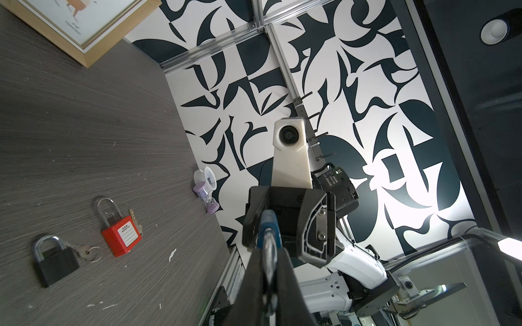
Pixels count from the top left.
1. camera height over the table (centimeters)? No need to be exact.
29
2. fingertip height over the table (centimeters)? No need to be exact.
27
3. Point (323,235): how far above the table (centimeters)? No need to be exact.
31
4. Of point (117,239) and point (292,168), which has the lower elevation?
point (117,239)
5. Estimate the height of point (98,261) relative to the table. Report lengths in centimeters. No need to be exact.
0
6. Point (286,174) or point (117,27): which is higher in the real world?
point (286,174)
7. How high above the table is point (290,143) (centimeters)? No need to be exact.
31
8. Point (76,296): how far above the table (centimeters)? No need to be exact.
0
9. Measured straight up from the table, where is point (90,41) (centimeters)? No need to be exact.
4
